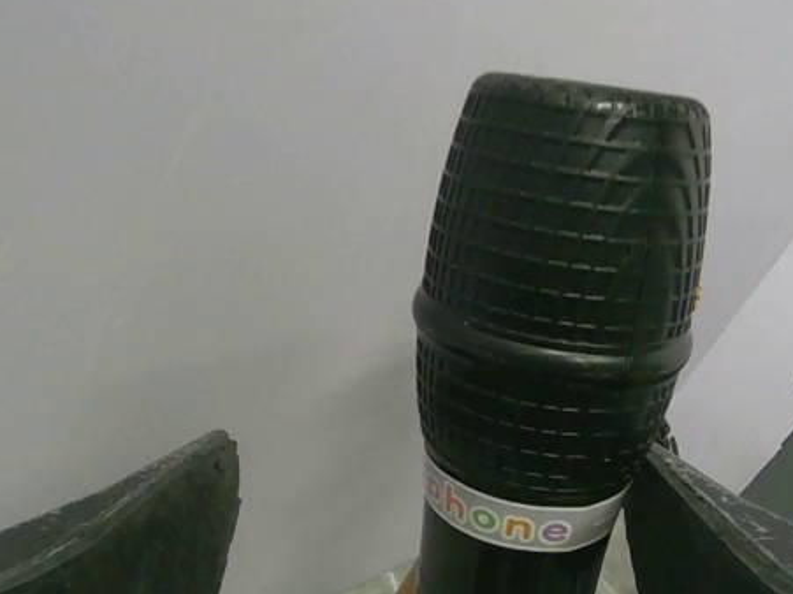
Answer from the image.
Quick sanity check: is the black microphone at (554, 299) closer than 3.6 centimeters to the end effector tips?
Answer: no
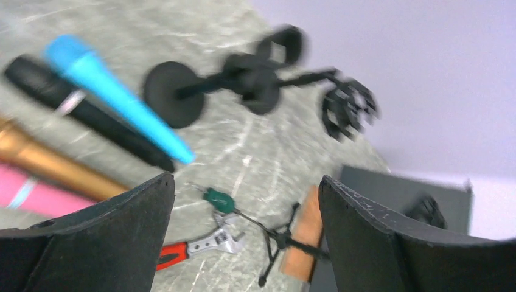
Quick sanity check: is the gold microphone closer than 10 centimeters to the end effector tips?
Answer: no
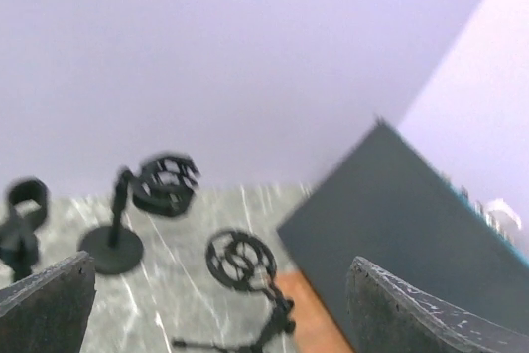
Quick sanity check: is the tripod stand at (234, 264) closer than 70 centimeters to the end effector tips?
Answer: yes
